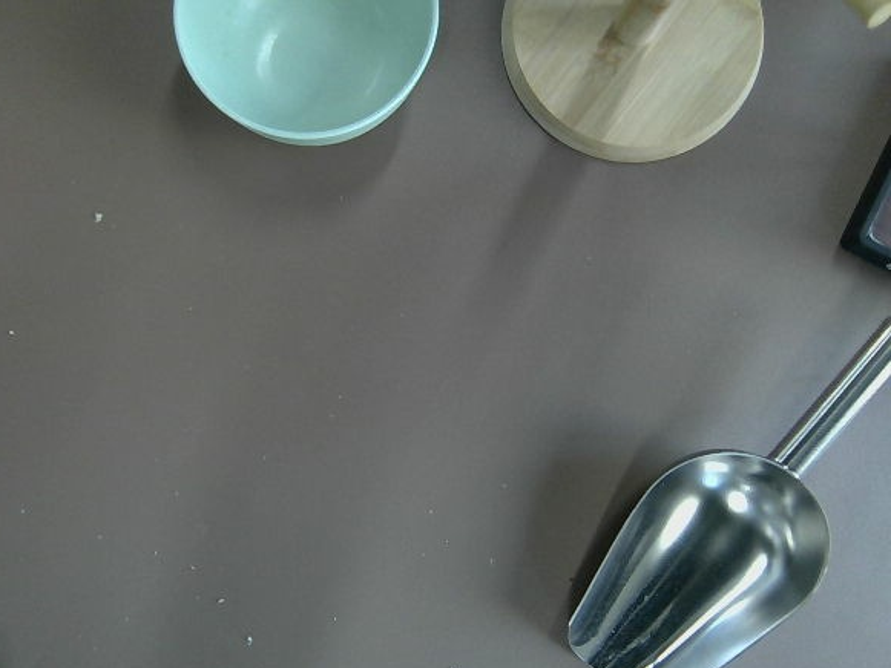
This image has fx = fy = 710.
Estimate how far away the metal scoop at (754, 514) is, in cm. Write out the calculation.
True span ≈ 8.9 cm
Edges: (707, 452), (812, 591)
Apparent span = sqrt((812 - 707)^2 + (591 - 452)^2) = 174 px
Distance = focal length * true span / apparent span = 710 * 8.9 / 174 = 36.3 cm
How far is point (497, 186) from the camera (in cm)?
41.3
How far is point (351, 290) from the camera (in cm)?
40.9
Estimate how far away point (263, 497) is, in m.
0.402
